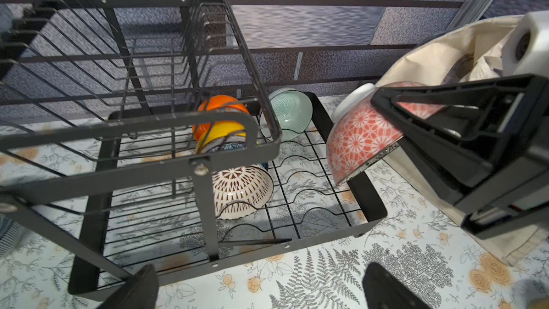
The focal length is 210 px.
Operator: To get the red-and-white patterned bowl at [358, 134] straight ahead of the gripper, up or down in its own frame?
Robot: Shift up.
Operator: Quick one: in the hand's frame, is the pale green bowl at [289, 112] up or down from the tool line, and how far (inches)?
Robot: The gripper should go 1.5 in down.
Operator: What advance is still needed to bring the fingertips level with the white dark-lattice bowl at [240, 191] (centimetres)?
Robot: Roughly 22.9 cm.
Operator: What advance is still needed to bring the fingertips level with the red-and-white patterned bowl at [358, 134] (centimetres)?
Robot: Roughly 8.1 cm.
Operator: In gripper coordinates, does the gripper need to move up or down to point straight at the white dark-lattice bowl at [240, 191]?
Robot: It's down.
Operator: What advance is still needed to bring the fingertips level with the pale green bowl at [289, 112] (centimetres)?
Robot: Roughly 35.6 cm.
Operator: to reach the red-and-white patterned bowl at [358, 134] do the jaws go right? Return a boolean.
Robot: true
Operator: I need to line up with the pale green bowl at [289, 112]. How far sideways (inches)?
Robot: Close to 2.5 in to the right.
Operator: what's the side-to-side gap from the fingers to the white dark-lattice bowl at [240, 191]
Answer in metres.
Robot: Approximately 0.030 m to the left.
